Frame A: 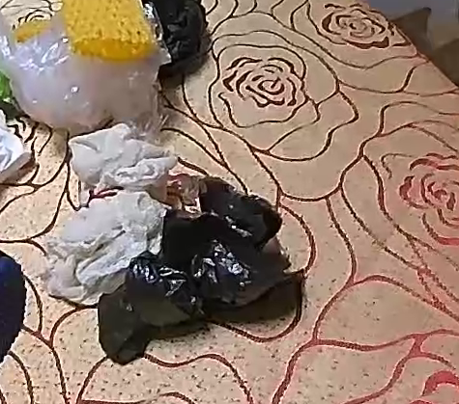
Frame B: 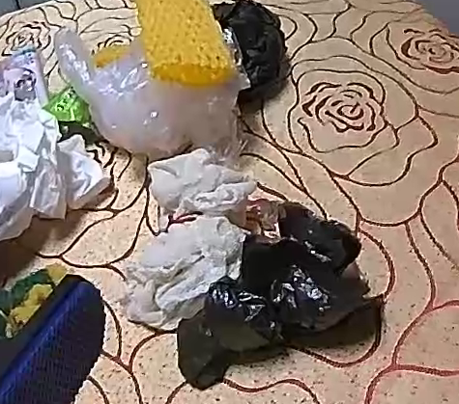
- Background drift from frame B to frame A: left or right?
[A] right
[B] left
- B
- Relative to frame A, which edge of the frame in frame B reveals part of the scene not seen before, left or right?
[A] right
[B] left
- B
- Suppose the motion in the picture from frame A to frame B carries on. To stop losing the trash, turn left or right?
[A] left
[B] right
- B
